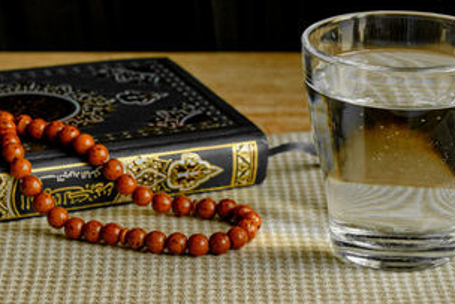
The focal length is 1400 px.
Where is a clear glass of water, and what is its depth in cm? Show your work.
Position in the image: (401, 129)
Endpoints: (392, 267), (410, 12)
Size in pixels = sqrt((410 - 392)**2 + (267 - 12)**2) = 256 px
True size ~ 9.9 cm
Distance = focal length * true size / size in pixels = 1400 * 9.9 / 256 = 54.1 cm
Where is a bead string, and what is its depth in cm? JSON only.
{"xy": [123, 183], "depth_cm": 60.5}
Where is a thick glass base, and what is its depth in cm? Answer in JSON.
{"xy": [395, 247], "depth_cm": 55.4}
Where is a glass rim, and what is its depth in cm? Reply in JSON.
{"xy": [406, 69], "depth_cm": 50.8}
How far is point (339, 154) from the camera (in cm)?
54.4
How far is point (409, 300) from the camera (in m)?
0.54
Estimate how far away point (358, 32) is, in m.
0.58
